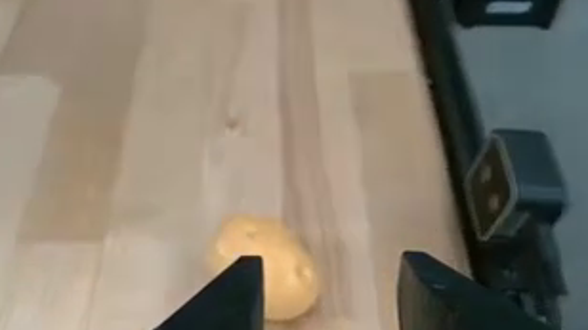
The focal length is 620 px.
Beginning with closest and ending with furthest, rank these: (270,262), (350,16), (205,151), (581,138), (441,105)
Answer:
(270,262) < (205,151) < (441,105) < (350,16) < (581,138)

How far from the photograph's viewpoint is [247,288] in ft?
0.296

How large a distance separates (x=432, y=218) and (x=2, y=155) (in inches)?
9.84

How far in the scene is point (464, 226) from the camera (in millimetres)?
349

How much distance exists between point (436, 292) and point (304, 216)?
0.839ft

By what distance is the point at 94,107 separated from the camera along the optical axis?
15.08 inches

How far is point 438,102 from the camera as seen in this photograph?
0.411 meters

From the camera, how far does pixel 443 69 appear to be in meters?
0.427

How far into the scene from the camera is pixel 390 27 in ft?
1.506

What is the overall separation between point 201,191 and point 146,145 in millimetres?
49

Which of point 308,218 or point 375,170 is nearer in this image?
point 308,218

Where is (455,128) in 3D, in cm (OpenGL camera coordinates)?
(9.9, 2.2, -39.0)

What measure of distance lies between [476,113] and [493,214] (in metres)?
0.106

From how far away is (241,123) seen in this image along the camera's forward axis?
0.384 m

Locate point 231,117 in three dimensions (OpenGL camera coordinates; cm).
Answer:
(-3.9, 3.0, -38.7)

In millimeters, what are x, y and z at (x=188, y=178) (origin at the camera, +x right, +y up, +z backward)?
(-61, -8, -353)

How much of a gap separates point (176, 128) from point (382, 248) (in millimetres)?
144

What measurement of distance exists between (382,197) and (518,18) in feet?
1.534

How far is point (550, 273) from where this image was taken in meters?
0.285

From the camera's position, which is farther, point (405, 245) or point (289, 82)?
point (289, 82)

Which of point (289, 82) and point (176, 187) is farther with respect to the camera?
point (289, 82)

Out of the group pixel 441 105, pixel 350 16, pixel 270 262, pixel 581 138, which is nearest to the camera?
pixel 270 262

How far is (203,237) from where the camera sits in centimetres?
32.7
